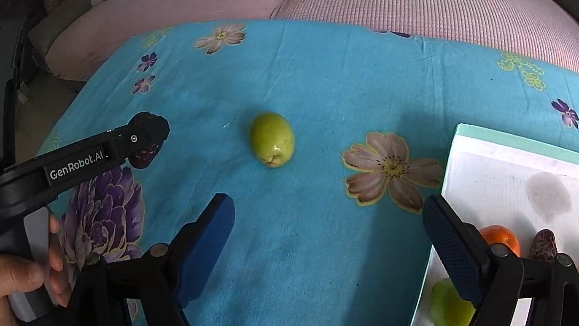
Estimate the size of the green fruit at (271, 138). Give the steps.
Actual span ≈ 4.5 cm
Edges: (259, 114), (284, 163)
Span in the image = √((284 - 259)² + (163 - 114)²) = 55 px
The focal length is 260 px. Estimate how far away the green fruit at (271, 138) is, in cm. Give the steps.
Depth = focal length × actual span / span in the image = 260 × 4.5 / 55 = 21.3 cm
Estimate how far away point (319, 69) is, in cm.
28.5
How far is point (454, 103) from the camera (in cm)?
23.9
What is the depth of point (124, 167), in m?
0.216
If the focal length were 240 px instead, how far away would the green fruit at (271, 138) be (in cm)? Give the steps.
Depth = focal length × actual span / span in the image = 240 × 4.5 / 55 = 19.6 cm
